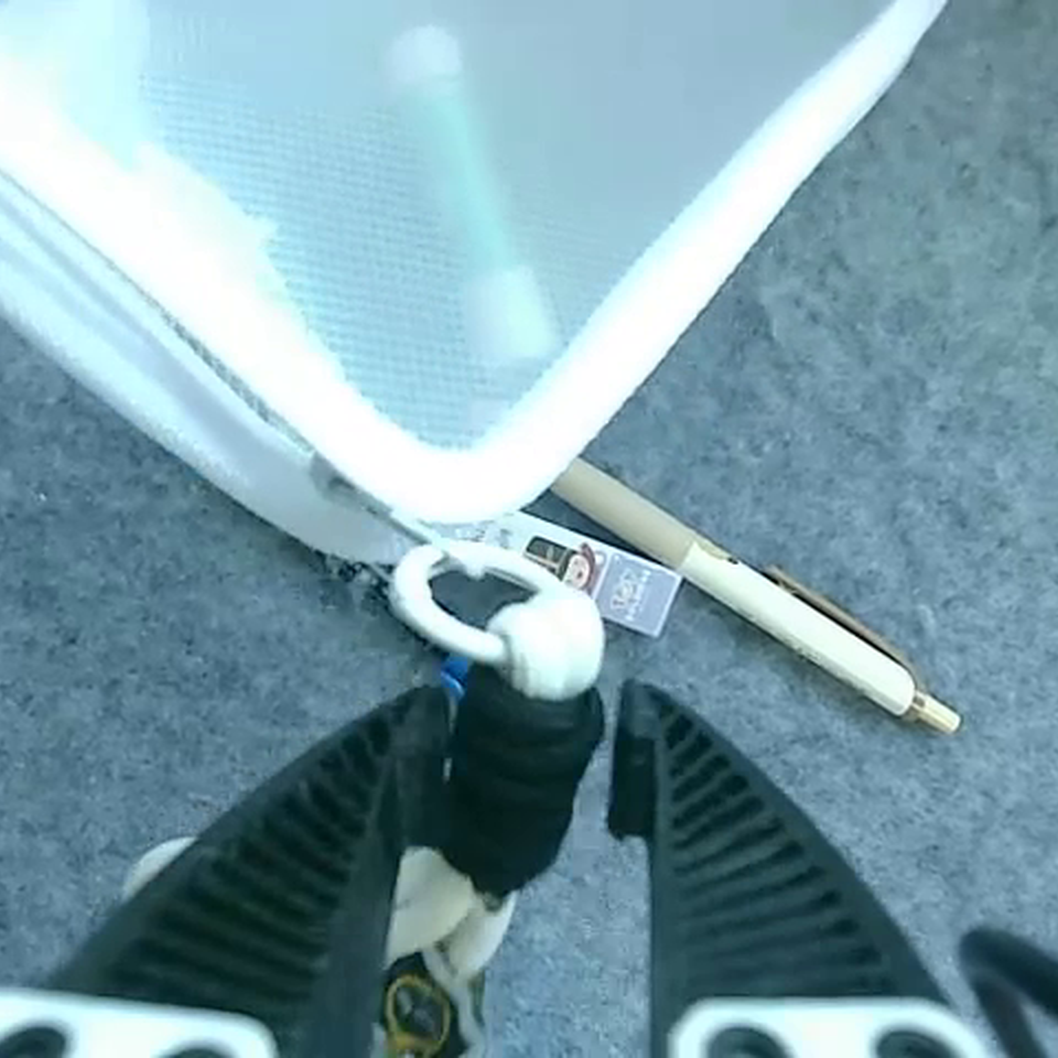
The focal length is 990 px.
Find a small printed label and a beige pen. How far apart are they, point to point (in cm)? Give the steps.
Small printed label: pixel (631, 589), depth ~ 23.0 cm
Beige pen: pixel (754, 596), depth ~ 23.5 cm
Difference across the image ~ 3.0 cm
Depth difference = 23.5 - 23.0 = 0.5 cm
Total distance = sqrt(difference across the image**2 + depth difference**2) = sqrt(3.0**2 + 0.5**2) = 3.0 cm
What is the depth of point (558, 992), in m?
0.242
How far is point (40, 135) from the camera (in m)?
0.122
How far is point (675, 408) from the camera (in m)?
0.245
